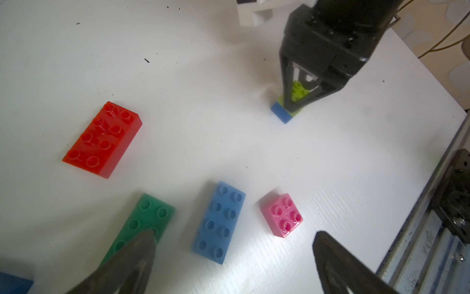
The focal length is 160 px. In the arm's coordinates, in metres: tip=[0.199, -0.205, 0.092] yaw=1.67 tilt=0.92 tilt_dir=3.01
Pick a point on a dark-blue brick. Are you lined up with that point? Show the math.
Dark-blue brick: at (280, 114)
Spot straight below the gripper: (214, 233)
Gap right in the image ~ 0.089 m
Gap up in the image ~ 0.140 m
Image right, in the arm's axes = (cos(yaw), sin(yaw)) = (cos(1.67), sin(1.67)) = (-0.099, 0.995)
Image up, in the arm's axes = (-sin(yaw), cos(yaw)) = (-0.995, -0.099)
Move = gap right * image right + gap up * image up = 0.089 * (-0.099, 0.995) + 0.140 * (-0.995, -0.099) = (-0.148, 0.075) m
Goal = tip + move = (0.199, -0.205) + (-0.148, 0.075) = (0.051, -0.130) m
Distance to move = sqrt((-0.148)**2 + 0.075**2) = 0.166 m
Lined up (within 0.02 m)? 0.166 >= 0.02, so no
